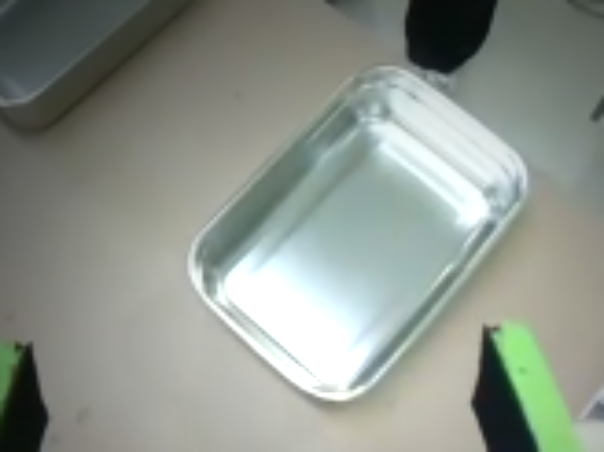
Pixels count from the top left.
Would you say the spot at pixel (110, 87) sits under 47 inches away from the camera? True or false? True.
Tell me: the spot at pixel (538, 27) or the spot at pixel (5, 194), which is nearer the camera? spot at pixel (5, 194)
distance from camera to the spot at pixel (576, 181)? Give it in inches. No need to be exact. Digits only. 58
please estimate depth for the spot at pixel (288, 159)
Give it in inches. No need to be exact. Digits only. 19
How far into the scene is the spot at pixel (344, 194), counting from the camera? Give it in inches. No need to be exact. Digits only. 20
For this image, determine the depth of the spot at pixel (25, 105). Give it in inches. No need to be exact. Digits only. 19
